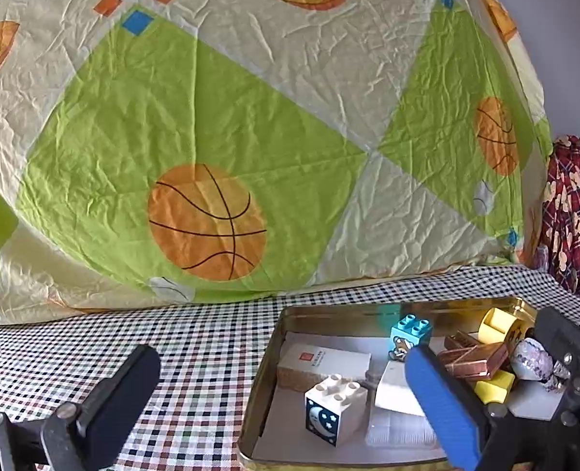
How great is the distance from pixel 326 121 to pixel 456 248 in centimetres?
31.9

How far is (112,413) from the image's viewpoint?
0.203 ft

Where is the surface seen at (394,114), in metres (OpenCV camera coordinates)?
(0.161, -0.189, 0.410)

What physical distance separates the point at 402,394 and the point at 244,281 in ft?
0.93

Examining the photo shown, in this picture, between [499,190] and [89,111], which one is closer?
[89,111]

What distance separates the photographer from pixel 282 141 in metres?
0.38

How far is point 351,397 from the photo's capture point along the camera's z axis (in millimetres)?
172

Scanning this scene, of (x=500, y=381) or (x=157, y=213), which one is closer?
(x=500, y=381)

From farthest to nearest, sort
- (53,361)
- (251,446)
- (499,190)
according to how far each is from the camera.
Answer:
1. (499,190)
2. (53,361)
3. (251,446)

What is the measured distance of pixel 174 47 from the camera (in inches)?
12.69

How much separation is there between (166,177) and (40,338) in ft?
1.05

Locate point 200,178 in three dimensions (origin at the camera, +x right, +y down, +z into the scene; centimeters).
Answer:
(-11.4, -7.5, 36.5)

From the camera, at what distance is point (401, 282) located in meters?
0.46

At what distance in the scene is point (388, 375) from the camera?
18.1 cm

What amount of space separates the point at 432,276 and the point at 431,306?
207mm

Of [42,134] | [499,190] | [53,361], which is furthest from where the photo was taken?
[499,190]

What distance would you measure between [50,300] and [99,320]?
9.9 cm

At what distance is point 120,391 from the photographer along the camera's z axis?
69 millimetres

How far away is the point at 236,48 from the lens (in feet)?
1.13

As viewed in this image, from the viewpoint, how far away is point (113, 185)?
338mm

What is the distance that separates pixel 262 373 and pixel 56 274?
38.1 centimetres

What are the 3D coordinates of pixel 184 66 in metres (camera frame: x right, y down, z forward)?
(-0.137, -0.230, 0.332)

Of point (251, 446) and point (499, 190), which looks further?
point (499, 190)
